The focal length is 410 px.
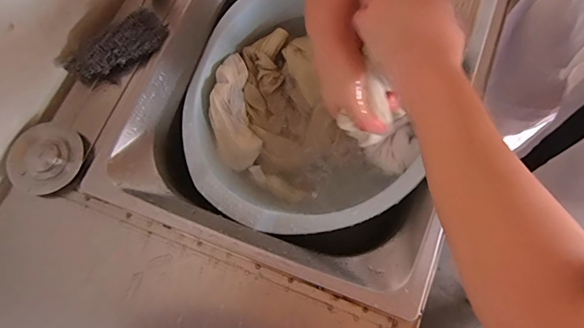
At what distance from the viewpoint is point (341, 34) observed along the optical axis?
378mm

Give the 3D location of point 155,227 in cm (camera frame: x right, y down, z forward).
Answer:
(-15.0, 7.0, 46.0)

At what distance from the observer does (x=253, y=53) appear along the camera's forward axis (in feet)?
1.94

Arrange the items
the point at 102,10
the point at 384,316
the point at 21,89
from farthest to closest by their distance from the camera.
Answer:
1. the point at 102,10
2. the point at 21,89
3. the point at 384,316

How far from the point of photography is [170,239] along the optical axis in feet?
1.49

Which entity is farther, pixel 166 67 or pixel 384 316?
pixel 166 67

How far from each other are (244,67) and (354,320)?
1.201ft

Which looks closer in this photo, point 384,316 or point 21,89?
point 384,316

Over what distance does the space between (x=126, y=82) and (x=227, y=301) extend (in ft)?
0.98

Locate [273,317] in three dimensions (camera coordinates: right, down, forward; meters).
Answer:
(-0.018, 0.159, 0.424)

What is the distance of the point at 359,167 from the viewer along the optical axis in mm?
551

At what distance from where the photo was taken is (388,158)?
0.55 meters

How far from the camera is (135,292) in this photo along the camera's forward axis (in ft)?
1.45

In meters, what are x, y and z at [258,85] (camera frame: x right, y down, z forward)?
(-0.048, -0.115, 0.590)

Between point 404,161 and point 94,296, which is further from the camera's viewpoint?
point 404,161

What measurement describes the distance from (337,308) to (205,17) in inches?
16.05

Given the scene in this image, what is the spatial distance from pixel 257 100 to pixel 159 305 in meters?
0.29

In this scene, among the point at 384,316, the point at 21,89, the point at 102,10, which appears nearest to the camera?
the point at 384,316

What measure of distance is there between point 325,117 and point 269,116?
3.20 inches

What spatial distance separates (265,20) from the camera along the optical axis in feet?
1.95

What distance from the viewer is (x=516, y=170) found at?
25.2 cm

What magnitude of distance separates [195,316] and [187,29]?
1.155 feet

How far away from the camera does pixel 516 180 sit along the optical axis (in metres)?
0.25
